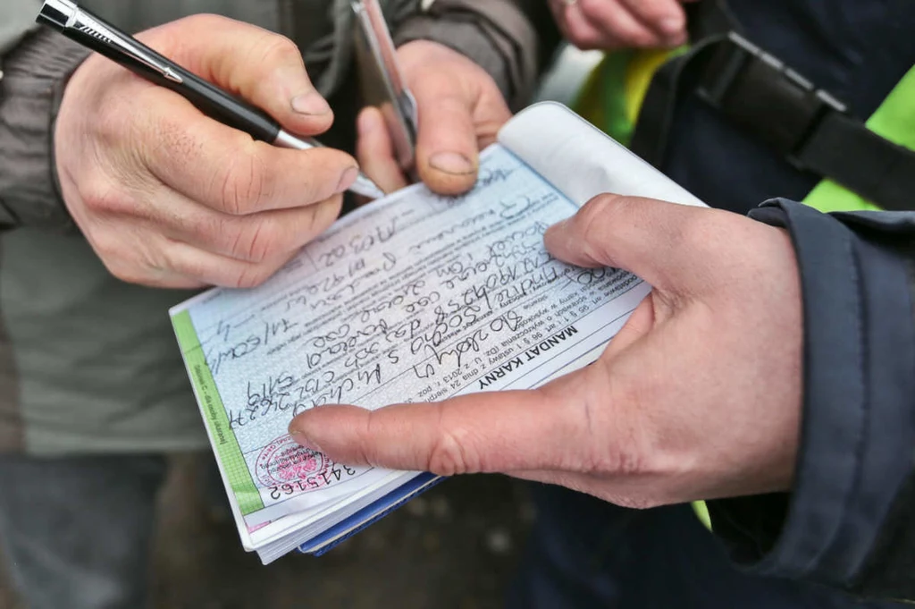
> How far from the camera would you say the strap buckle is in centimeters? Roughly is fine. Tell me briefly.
Estimated at 26 cm.
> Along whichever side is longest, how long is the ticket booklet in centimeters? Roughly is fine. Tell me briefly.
17 cm or so.
